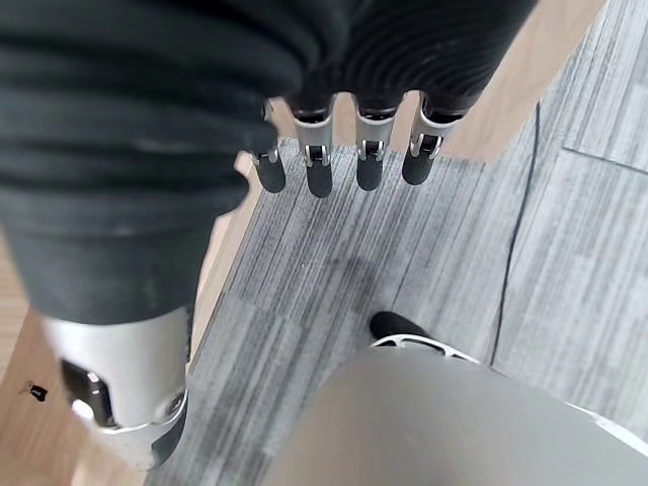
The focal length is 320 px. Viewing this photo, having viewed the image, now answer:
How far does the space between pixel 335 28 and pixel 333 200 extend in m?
0.584

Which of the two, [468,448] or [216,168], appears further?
[468,448]

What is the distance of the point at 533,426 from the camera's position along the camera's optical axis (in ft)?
0.601

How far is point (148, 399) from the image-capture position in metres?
0.081

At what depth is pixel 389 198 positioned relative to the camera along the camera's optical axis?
621 mm

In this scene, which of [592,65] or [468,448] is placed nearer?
[468,448]

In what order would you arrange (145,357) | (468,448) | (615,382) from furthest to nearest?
1. (615,382)
2. (468,448)
3. (145,357)

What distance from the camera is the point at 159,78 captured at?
46mm

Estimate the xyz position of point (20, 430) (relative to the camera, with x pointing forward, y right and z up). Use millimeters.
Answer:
(633, -572, -346)

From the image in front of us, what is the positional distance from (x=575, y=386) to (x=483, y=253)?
10.56 inches

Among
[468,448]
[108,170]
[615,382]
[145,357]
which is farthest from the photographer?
[615,382]

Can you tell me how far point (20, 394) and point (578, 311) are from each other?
3.493 ft

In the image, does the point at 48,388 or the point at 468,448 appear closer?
the point at 468,448

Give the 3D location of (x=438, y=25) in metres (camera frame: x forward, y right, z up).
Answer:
(0.063, 0.026, 0.046)

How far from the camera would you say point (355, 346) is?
60.8cm

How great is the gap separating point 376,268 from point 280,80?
571mm

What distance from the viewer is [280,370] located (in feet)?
2.061

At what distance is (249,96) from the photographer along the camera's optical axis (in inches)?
2.38

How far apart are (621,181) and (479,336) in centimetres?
36.9

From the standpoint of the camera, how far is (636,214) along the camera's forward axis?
55.1cm

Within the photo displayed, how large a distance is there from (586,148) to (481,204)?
0.676 ft

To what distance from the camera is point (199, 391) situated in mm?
654

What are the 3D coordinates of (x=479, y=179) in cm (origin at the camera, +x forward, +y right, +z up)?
(59.7, 31.9, 14.4)
